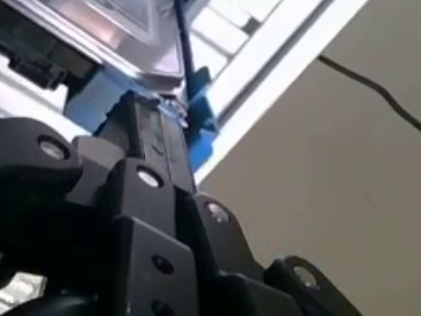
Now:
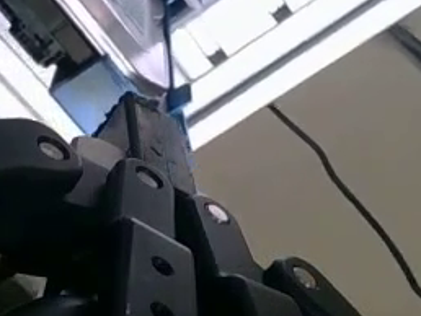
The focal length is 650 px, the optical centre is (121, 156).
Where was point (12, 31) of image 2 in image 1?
[11, 66]
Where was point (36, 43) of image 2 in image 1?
[38, 70]
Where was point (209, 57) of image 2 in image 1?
[243, 28]
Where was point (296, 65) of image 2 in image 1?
[334, 11]
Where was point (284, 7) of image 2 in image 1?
out of view
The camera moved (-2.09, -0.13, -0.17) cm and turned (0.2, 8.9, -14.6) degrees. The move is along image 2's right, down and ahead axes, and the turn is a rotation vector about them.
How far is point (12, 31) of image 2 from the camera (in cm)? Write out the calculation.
Same point in image 1: (11, 66)
Lens distortion: small
Without the rotation = (11, 66) rotated by (-0.2, -8.9, 14.6) degrees = (-68, 26)
Shift in x = -68 - 12 = -80 px
Pixels from centre = -68 - 121 = -189 px
Depth = (focal length * move right - pixels from centre * move ahead) / shift = (650 * (-2.09) - (-189) * (-0.17)) / (-80) = (-1358.5 - 32.13) / (-80) = -1390.63 / (-80) = 17.4 cm
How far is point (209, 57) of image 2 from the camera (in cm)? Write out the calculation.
Same point in image 1: (243, 28)
Lens distortion: small
Without the rotation = (243, 28) rotated by (-0.2, -8.9, 14.6) degrees = (169, 54)
Shift in x = 169 - 209 = -40 px
Pixels from centre = 169 - 121 = 48 px
Depth = (focal length * move right - pixels from centre * move ahead) / shift = (650 * (-2.09) - 48 * (-0.17)) / (-40) = (-1358.5 - (-8.16)) / (-40) = -1350.34 / (-40) = 33.8 cm
